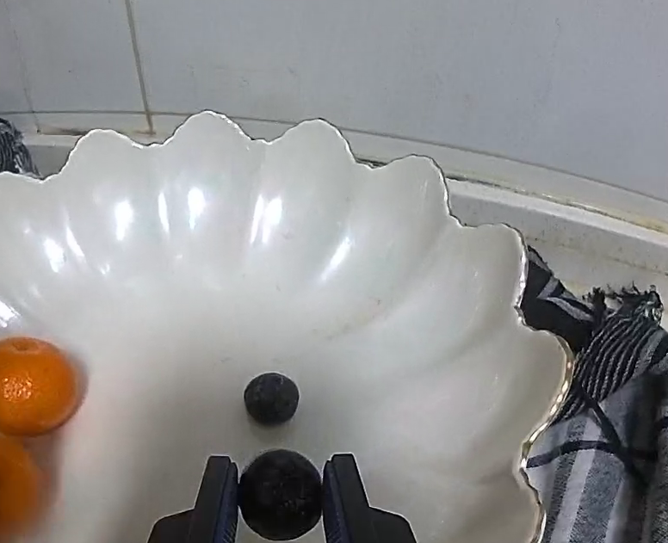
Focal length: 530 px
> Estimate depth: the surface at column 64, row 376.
Approx. 189 millimeters.
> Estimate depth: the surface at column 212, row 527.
Approx. 83 millimeters.
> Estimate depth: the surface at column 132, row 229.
Approx. 265 millimeters.
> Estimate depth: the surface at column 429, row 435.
Approx. 191 millimeters.
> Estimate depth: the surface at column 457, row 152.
Approx. 279 millimeters.
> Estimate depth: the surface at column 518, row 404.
Approx. 162 millimeters.
